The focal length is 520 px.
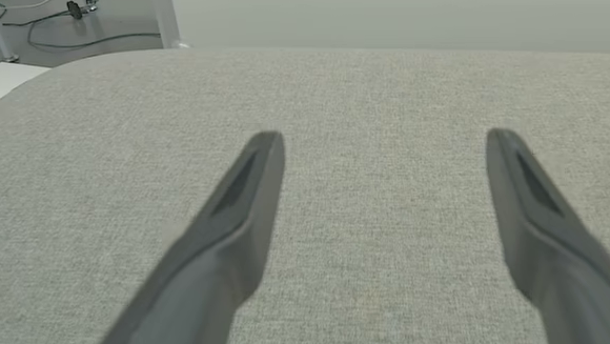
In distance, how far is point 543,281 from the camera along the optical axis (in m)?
0.076

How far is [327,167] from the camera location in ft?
1.038

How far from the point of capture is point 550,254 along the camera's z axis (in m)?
0.074

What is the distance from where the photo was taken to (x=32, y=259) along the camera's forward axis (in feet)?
0.938

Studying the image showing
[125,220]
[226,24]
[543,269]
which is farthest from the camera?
[226,24]

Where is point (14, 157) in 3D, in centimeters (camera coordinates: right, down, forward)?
(-19.4, -1.1, 36.6)

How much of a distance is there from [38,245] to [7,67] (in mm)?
767

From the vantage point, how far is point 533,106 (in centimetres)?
35.2

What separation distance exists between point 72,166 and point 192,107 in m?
0.089

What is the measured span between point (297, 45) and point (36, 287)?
0.538 m

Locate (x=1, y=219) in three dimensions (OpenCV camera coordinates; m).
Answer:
(-0.171, 0.026, 0.314)

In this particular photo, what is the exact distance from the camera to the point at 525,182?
86 millimetres

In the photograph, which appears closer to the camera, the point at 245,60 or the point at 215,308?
the point at 215,308

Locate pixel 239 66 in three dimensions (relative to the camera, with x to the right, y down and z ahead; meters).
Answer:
(-0.056, -0.092, 0.445)

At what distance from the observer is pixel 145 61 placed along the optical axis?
1.583ft

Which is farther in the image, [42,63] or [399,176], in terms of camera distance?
[42,63]

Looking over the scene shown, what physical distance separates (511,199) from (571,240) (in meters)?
0.014

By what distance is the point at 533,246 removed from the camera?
78mm

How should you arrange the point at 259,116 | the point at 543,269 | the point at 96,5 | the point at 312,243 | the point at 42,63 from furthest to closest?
1. the point at 96,5
2. the point at 42,63
3. the point at 259,116
4. the point at 312,243
5. the point at 543,269

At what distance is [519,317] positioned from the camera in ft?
0.747

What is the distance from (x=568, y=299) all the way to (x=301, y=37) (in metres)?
0.693

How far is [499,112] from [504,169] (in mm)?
282

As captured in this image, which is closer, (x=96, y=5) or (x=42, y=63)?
(x=42, y=63)
